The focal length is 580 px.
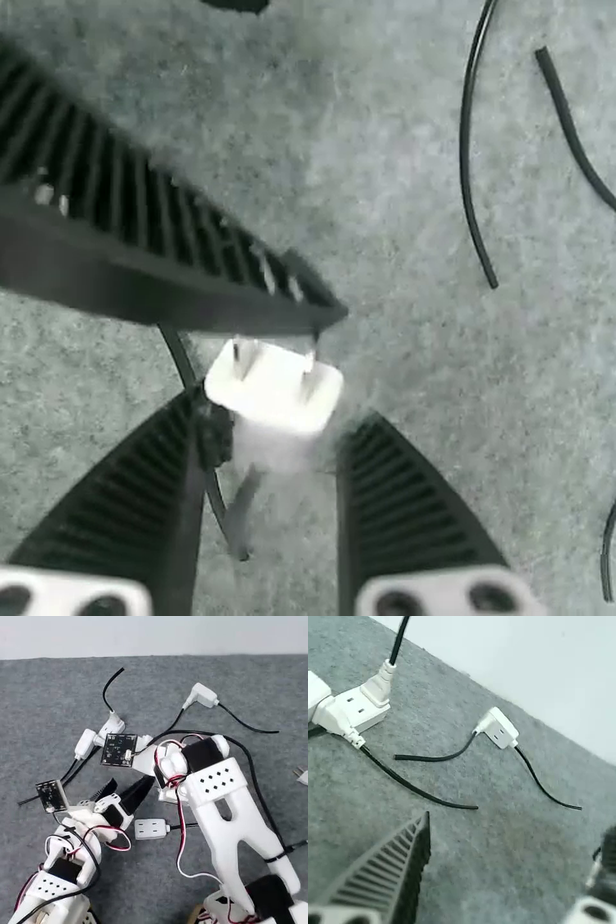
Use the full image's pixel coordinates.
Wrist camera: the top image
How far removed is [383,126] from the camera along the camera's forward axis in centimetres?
21.6

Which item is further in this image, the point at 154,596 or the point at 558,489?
the point at 558,489

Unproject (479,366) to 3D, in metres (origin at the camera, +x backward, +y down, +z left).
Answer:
(-0.257, 0.026, -0.076)

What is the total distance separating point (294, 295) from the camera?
9.1cm

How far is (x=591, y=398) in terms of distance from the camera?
276 mm

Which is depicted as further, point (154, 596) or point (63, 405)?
point (63, 405)

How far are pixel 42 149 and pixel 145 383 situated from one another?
0.543 ft

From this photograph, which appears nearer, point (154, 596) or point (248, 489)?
point (154, 596)

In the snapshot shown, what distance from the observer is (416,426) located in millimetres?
259

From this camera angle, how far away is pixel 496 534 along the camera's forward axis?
0.290m

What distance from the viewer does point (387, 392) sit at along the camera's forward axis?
250 mm

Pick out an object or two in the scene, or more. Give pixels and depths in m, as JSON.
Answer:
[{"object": "white two-prong plug", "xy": [271, 392], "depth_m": 0.111}]

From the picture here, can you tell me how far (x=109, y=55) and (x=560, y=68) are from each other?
0.544 feet

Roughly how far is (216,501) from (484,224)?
16.2 centimetres

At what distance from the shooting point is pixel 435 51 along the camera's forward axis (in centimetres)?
21.2

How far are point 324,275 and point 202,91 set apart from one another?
8.0cm

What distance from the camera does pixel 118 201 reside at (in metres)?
0.074

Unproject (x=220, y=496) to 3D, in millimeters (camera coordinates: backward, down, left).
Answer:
(-248, 81, 38)
